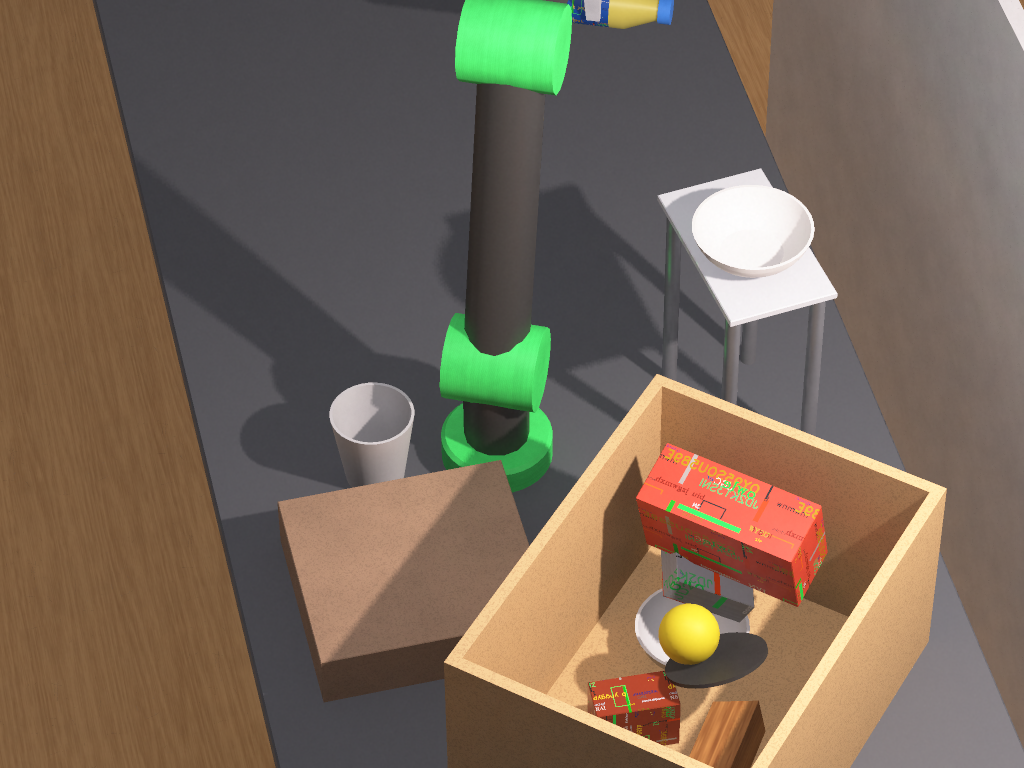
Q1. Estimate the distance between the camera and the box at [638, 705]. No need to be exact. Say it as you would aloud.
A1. three hundred twenty-nine centimetres

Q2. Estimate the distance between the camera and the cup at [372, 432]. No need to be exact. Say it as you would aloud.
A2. three hundred fifty-eight centimetres

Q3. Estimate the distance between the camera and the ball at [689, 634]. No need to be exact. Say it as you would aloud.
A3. three hundred twenty-seven centimetres

